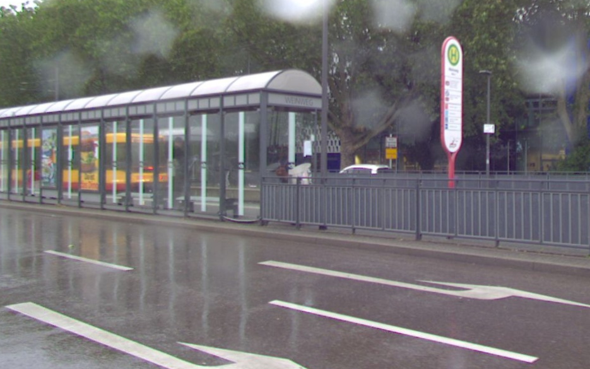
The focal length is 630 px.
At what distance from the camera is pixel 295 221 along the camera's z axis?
11.9 m

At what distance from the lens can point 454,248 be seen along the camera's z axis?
8.91 meters

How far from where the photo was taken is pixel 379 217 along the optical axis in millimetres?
10399

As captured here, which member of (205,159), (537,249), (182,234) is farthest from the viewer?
(205,159)

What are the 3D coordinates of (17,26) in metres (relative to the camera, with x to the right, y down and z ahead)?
(-25.09, -14.23, 61.70)

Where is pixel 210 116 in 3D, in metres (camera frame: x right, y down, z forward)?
(-2.19, -1.76, 17.16)

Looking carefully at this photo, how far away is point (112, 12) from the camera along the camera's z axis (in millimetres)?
54787

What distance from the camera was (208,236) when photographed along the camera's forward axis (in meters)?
12.4

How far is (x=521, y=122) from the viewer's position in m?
51.8

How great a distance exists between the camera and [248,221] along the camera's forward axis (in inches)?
558

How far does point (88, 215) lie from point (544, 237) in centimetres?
1246

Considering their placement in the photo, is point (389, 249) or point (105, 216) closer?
point (389, 249)

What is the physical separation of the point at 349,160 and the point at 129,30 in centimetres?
2114

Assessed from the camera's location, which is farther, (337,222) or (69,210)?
(69,210)

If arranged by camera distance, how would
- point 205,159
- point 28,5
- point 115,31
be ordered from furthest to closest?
point 28,5, point 115,31, point 205,159

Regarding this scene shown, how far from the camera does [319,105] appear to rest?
13.6 meters

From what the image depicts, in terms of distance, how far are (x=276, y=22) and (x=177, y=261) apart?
24.9 m

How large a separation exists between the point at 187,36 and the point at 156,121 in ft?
63.0

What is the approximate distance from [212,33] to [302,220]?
30937 millimetres

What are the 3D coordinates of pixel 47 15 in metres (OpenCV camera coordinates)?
(-21.60, -14.62, 58.92)

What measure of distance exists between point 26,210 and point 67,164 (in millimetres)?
2025

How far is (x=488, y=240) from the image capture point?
343 inches

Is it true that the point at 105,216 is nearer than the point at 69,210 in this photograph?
Yes
